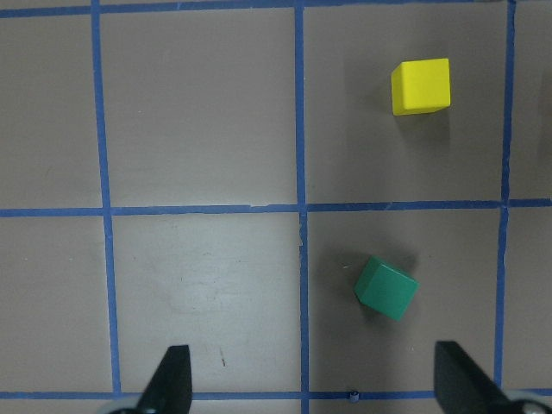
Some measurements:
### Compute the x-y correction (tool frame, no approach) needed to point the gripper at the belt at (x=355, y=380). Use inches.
not in this picture

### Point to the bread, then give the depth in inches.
not in view

